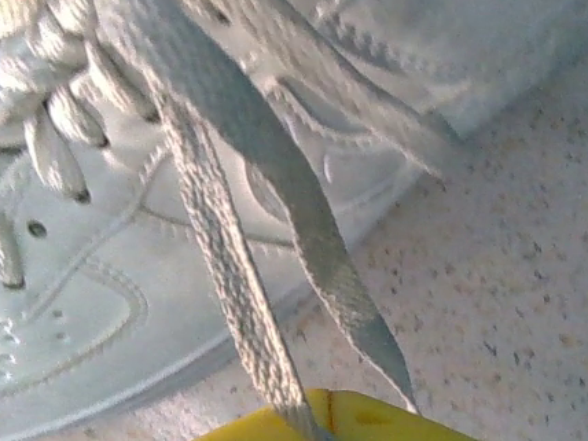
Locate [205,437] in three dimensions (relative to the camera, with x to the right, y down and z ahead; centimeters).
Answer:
(-1.2, 3.0, 7.4)

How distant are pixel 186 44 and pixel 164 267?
67 mm

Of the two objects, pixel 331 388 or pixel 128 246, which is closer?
pixel 128 246

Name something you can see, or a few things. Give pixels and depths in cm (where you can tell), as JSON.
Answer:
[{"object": "woven lace", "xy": [213, 227]}, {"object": "eyelets", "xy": [37, 230], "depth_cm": 11.3}]

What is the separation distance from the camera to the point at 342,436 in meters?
0.073

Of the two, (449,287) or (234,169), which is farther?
(449,287)

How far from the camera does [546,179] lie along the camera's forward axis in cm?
15.9

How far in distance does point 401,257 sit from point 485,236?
0.087 ft

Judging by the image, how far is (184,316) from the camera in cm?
13.1

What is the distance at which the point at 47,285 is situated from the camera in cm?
11.8

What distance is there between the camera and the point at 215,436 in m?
0.074

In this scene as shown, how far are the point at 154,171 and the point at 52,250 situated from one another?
2.8 cm

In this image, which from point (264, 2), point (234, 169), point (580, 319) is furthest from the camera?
point (580, 319)

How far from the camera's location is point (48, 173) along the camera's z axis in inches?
4.08

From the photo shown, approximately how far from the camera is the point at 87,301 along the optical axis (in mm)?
123

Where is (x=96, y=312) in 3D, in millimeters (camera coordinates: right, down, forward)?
(-45, 21, 125)

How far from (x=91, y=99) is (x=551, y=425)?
15.5 centimetres

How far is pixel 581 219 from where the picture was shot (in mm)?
158
